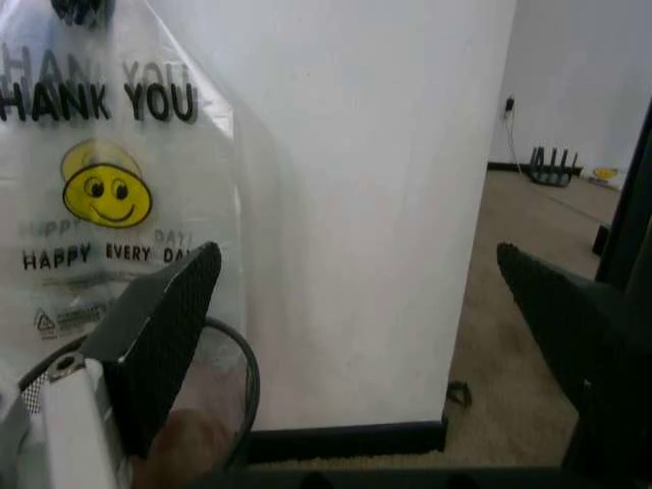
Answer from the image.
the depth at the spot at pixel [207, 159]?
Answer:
38.8 centimeters
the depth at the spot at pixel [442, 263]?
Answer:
50.4 centimeters
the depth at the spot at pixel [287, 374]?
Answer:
52.6 centimeters
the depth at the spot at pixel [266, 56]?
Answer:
40.2 centimeters
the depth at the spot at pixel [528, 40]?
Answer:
230.7 centimeters
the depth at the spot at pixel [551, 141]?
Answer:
253.7 centimeters
